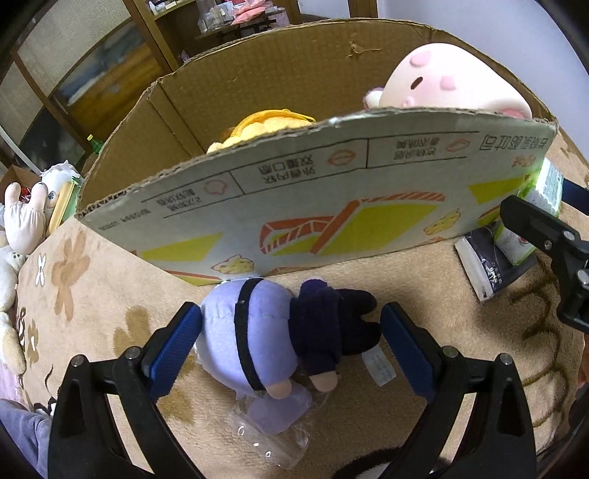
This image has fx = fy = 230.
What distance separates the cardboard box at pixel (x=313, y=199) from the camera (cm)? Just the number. 8.0
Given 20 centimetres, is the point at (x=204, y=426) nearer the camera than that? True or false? True.
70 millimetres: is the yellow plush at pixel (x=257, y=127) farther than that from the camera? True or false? True.
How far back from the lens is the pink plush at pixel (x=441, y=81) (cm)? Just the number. 5.5
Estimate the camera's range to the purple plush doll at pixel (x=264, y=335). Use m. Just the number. 0.098
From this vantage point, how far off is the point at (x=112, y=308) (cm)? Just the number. 17.6
